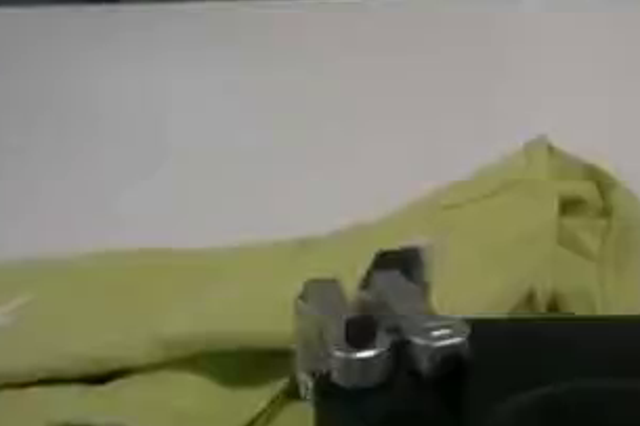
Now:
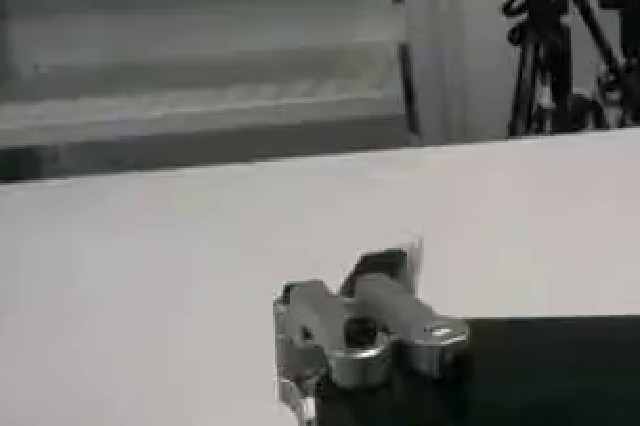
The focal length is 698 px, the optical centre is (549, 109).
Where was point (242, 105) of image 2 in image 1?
out of view
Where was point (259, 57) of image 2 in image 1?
out of view
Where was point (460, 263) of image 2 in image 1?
[557, 117]
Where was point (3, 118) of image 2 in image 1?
out of view
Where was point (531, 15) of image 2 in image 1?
out of view
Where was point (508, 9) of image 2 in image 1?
out of view
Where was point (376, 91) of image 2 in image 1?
out of view
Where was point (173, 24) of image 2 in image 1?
out of view
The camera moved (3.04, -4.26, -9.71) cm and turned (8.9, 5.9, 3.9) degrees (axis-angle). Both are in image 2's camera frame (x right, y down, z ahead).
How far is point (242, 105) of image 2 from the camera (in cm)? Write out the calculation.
Match in image 1: out of view, so can't triangulate
Estimated depth ≈ 118.3 cm
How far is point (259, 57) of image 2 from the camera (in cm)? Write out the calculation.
Match in image 1: out of view, so can't triangulate
Estimated depth ≈ 147.4 cm
